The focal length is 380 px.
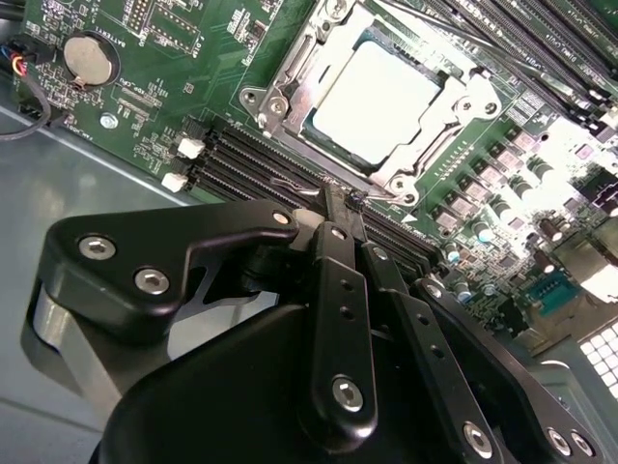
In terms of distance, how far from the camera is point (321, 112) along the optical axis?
0.552 feet

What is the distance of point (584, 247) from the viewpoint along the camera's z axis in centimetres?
20.0

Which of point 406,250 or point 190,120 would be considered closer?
point 190,120

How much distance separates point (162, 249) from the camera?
79 millimetres

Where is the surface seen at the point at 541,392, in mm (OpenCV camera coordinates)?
(56, 39, 90)

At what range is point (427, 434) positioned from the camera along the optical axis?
0.222 feet

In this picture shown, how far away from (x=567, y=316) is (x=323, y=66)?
19.2 centimetres

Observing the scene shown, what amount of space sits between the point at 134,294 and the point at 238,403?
2.6 cm

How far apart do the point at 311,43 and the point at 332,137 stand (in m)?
0.040

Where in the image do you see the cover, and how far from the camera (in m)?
[372,102], 0.165 m

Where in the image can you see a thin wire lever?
(368,197)

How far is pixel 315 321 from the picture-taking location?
0.255ft

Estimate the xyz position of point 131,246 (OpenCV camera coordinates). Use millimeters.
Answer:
(-35, 3, 76)

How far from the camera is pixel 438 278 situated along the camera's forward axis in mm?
208

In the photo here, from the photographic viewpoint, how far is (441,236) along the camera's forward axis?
21.2cm

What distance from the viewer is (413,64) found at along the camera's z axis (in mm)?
159

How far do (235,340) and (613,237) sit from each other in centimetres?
21.2

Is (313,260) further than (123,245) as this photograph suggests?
Yes

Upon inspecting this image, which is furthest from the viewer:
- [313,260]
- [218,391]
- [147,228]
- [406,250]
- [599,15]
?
[406,250]
